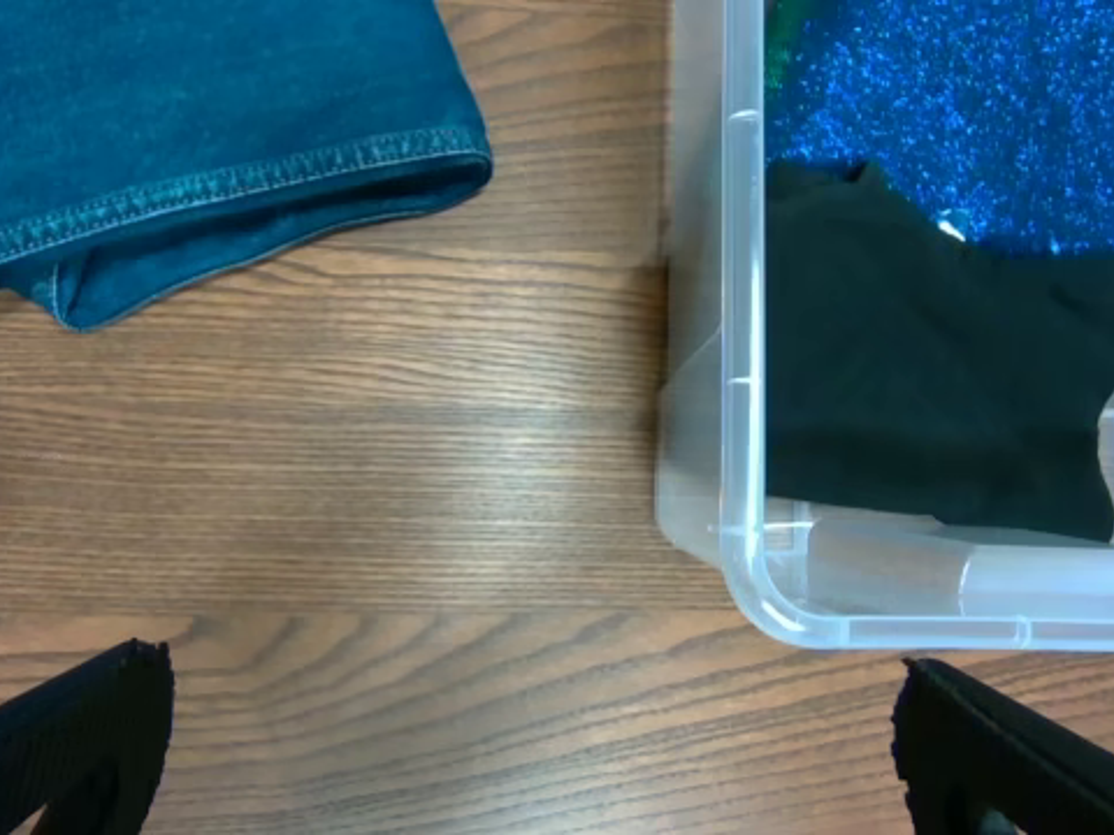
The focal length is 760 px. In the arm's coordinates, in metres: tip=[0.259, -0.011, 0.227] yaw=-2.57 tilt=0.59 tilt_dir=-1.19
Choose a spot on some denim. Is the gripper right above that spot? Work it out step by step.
Denim: pixel (138, 140)
Spot straight below the gripper: (456, 563)
Error right in the picture ≈ -0.125 m
Error up in the picture ≈ 0.157 m
Picture right, in the arm's axes = (cos(yaw), sin(yaw)) = (cos(-2.57), sin(-2.57)) = (-0.841, -0.541)
Picture up, in the arm's axes = (-sin(yaw), cos(yaw)) = (0.541, -0.841)
Move = error right × picture right + error up × picture up = -0.125 × (-0.841, -0.541) + 0.157 × (0.541, -0.841) = (0.190, -0.064) m
Target = tip + move = (0.259, -0.011) + (0.190, -0.064) = (0.449, -0.075) m
Distance to move = √(0.190² + (-0.064)²) = 0.200 m
Lined up (within 0.02 m)? 0.200 ≥ 0.02, so no
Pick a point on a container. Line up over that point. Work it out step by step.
Container: pixel (1033, 606)
Spot straight below the gripper: (456, 563)
Error right in the picture ≈ 0.182 m
Error up in the picture ≈ -0.006 m
Picture right, in the arm's axes = (cos(yaw), sin(yaw)) = (cos(-2.57), sin(-2.57)) = (-0.841, -0.541)
Picture up, in the arm's axes = (-sin(yaw), cos(yaw)) = (0.541, -0.841)
Move = error right × picture right + error up × picture up = 0.182 × (-0.841, -0.541) + (-0.006) × (0.541, -0.841) = (-0.156, -0.093) m
Target = tip + move = (0.259, -0.011) + (-0.156, -0.093) = (0.103, -0.104) m
Distance to move = √((-0.156)² + (-0.093)²) = 0.182 m
Lined up before the move (within 0.02 m)? 0.182 ≥ 0.02, so no
